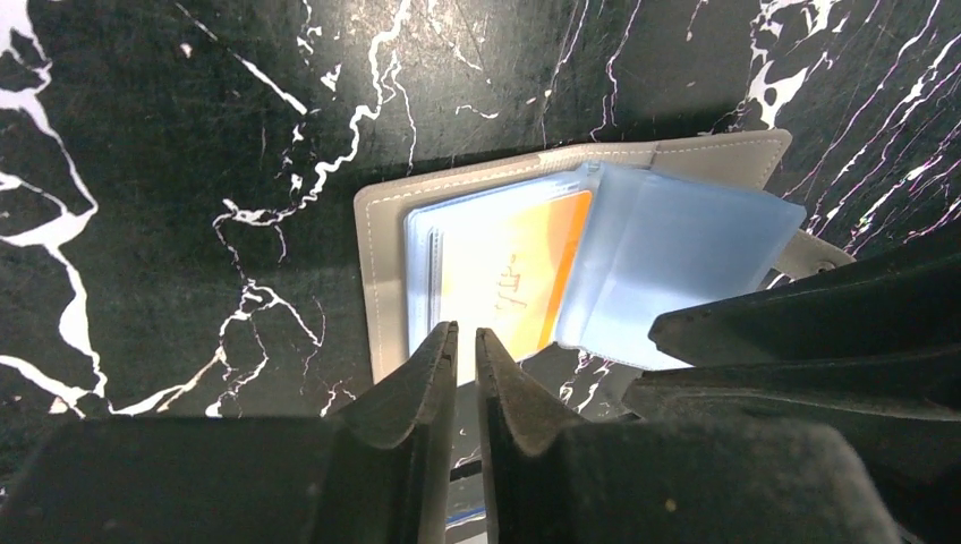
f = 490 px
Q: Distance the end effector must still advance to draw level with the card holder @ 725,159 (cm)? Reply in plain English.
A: Still 7.0 centimetres.
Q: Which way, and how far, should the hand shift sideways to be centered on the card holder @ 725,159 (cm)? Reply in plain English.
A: Roughly 9.8 centimetres to the right.
